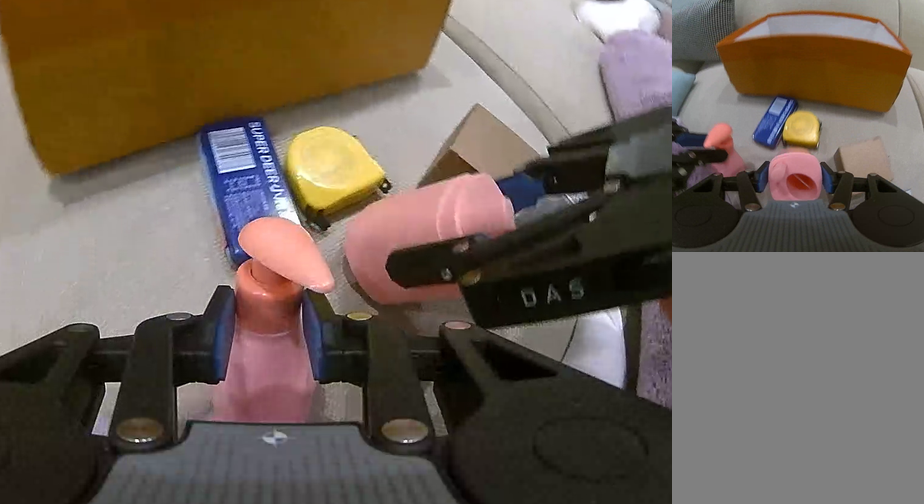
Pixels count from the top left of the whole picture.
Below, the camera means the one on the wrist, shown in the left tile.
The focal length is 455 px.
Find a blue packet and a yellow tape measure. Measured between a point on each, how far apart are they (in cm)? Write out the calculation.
Blue packet: at (251, 184), depth: about 24.6 cm
Yellow tape measure: at (333, 172), depth: about 25.5 cm
Offset in the image plane: about 4.6 cm
Depth offset = 25.5 - 24.6 = 0.9 cm
Straight-line distance = sqrt(offset in the image plane^2 + depth offset^2) = sqrt(4.6^2 + 0.9^2) = 4.7 cm
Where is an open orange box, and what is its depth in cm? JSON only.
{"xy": [224, 18], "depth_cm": 21.7}
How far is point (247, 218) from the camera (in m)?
0.23
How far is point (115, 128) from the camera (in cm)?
23.6
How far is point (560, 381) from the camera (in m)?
0.06
